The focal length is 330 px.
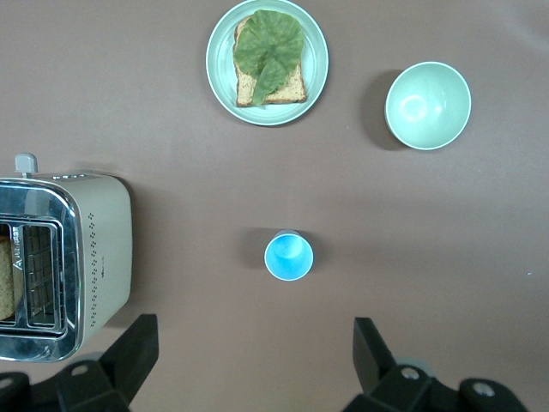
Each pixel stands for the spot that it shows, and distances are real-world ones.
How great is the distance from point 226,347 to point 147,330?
548 mm

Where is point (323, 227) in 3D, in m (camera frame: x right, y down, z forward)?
(0.085, 0.031, 0.607)

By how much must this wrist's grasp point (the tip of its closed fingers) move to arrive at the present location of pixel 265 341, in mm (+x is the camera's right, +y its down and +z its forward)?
(-12, 191, 476)

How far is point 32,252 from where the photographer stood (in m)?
0.444

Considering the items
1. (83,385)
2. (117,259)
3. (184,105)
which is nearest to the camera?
(83,385)

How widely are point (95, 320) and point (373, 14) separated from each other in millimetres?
654

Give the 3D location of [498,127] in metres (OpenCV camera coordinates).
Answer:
(0.390, -0.145, 0.580)

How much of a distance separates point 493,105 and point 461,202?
17.7cm

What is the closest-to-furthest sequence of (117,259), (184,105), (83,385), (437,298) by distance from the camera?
(83,385)
(117,259)
(184,105)
(437,298)

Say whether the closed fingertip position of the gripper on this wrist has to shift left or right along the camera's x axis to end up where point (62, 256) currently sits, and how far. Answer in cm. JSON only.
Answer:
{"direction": "left", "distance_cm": 27.0}

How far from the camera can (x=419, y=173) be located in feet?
1.942

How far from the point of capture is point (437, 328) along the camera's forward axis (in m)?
0.637

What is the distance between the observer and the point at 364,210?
0.602 m

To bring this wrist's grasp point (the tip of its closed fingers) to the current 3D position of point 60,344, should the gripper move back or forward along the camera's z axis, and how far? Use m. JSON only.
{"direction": "forward", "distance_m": 0.286}

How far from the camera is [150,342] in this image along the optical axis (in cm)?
14.6

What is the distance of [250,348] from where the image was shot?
25.29 inches

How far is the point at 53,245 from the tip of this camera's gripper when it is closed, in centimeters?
38.7

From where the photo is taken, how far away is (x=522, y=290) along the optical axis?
0.626 m

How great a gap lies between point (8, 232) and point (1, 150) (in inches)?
9.48

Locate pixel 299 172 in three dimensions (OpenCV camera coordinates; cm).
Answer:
(4.0, -6.7, 59.1)

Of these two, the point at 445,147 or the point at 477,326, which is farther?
the point at 477,326

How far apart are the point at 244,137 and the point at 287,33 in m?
0.181

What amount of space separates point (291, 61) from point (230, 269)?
1.234ft

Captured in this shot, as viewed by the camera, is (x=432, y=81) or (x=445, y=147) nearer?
(x=432, y=81)

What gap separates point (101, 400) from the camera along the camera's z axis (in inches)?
3.47

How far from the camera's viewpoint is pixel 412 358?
647 mm

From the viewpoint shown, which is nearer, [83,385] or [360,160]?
[83,385]
